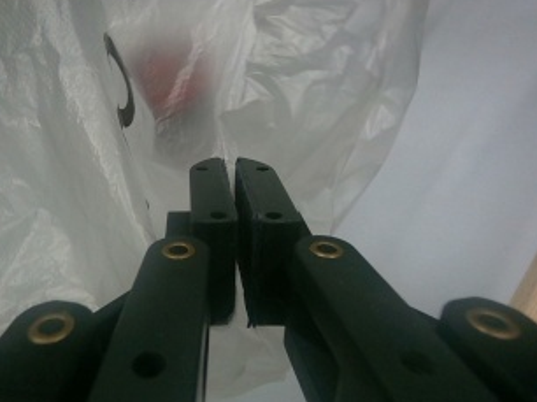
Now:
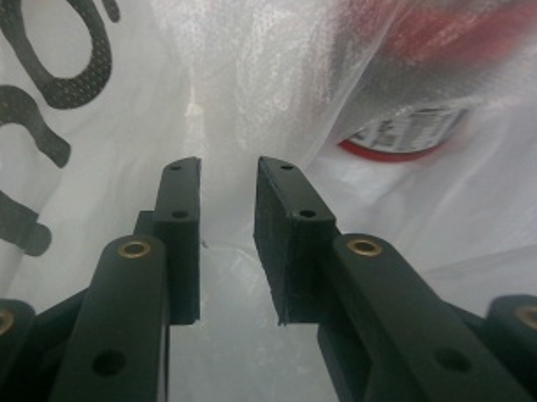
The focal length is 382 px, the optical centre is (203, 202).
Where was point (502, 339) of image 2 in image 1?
on the gripper
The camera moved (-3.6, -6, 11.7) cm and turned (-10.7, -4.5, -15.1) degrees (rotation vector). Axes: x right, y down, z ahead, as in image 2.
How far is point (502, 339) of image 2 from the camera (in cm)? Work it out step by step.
In image 1: it moves with the camera, so can't triangulate
Depth ≈ 6.0 cm
